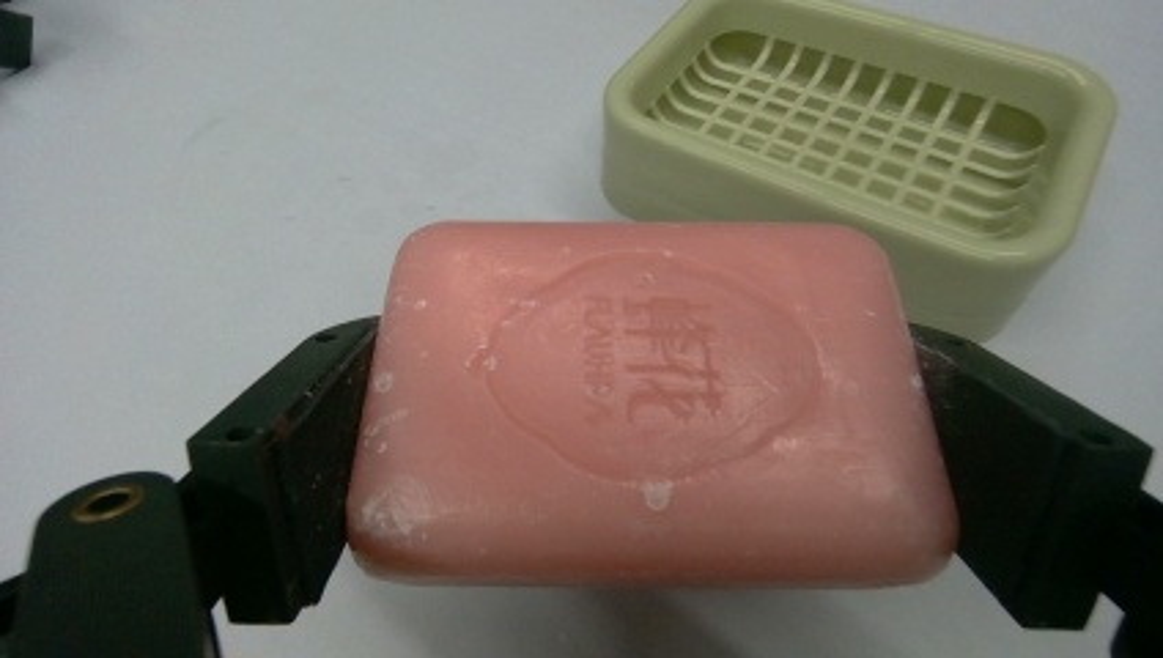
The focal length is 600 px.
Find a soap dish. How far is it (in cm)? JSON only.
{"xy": [802, 111], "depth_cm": 18.2}
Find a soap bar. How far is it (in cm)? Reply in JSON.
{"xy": [648, 423], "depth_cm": 7.3}
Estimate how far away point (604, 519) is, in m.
0.069
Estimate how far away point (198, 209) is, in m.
0.203
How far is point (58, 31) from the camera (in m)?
0.275
